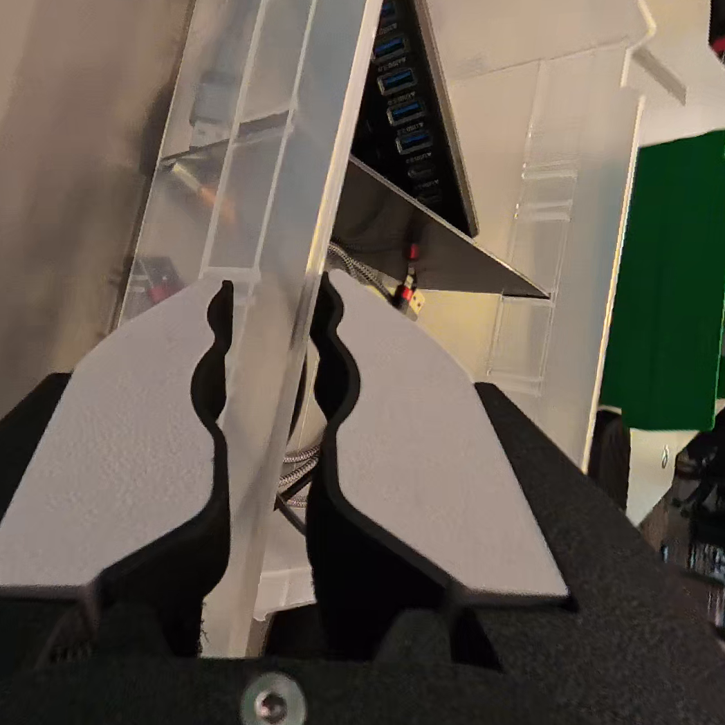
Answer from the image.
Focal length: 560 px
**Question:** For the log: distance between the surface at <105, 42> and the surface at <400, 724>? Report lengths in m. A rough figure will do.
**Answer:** 0.20 metres

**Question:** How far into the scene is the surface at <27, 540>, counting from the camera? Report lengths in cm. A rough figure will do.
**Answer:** 6 centimetres

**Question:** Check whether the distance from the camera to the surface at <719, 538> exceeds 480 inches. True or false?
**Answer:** False

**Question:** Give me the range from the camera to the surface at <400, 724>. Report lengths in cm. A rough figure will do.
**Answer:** 5 centimetres

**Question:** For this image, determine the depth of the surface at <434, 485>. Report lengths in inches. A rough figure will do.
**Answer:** 3 inches

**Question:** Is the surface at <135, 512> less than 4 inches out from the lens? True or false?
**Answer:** True

